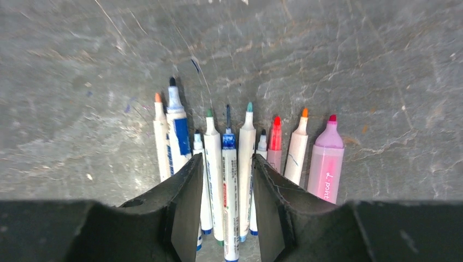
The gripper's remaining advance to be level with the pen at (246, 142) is three centimetres.
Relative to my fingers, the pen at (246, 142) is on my right.
